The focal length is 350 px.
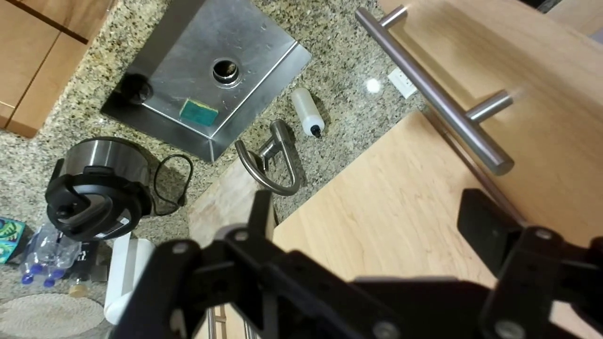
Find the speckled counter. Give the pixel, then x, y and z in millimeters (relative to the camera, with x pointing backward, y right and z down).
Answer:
(23,160), at (-1036, -837, -28)

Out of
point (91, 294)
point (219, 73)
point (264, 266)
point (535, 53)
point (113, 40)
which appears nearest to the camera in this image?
point (264, 266)

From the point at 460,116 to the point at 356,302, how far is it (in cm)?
14.5

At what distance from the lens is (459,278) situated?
346 mm

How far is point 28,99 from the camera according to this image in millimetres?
1143

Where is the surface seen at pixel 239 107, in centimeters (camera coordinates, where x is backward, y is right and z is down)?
(-127.9, -23.8, -23.4)

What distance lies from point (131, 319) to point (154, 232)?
4.809 ft

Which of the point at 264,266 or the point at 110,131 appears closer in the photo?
the point at 264,266

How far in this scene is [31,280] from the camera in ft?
3.88

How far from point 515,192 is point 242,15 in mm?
981

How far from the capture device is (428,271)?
369 mm

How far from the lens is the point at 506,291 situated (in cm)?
8.2

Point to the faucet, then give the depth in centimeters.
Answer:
(281, 133), 113.4 centimeters

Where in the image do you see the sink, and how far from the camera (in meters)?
(189, 61), 1.124 meters

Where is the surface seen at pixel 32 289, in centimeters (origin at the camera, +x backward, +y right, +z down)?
(-124.0, -97.2, 42.9)

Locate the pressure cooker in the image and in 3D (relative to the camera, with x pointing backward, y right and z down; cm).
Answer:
(96,188), at (-88.7, -53.1, 4.7)

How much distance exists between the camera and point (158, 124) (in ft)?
3.82

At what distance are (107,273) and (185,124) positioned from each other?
666 mm

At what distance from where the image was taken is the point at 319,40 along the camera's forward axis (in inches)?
39.76

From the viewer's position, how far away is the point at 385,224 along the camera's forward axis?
0.43 m

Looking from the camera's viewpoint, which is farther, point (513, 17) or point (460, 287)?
point (513, 17)
